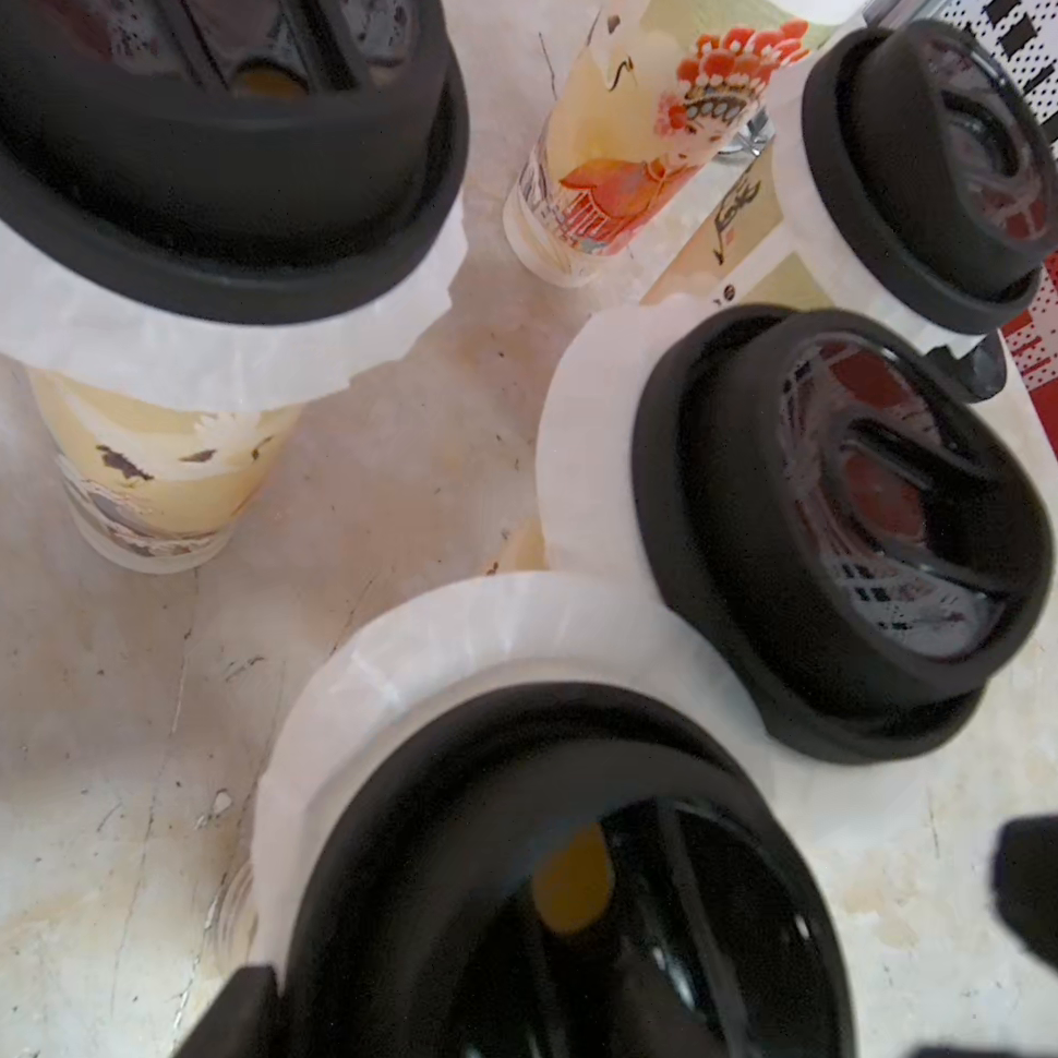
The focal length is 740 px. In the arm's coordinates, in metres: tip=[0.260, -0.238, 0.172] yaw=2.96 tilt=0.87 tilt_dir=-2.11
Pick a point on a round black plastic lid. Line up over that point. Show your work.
Round black plastic lid: at (935, 170)
Spot straight below the gripper: (440, 1003)
Offset right in the picture ≈ 0.126 m
Offset up in the picture ≈ 0.166 m
Picture right, in the arm's axes = (cos(yaw), sin(yaw)) = (cos(2.96), sin(2.96)) = (-0.984, 0.181)
Picture up, in the arm's axes = (-sin(yaw), cos(yaw)) = (-0.181, -0.984)
Move = offset right · picture right + offset up · picture up = 0.126 · (-0.984, 0.181) + 0.166 · (-0.181, -0.984) = (-0.154, -0.141) m
New position = tip + move = (0.260, -0.238) + (-0.154, -0.141) = (0.106, -0.379) m
Length of the move = √((-0.154)² + (-0.141)²) = 0.209 m
Lined up already (within 0.02 m)? 0.209 ≥ 0.02, so no
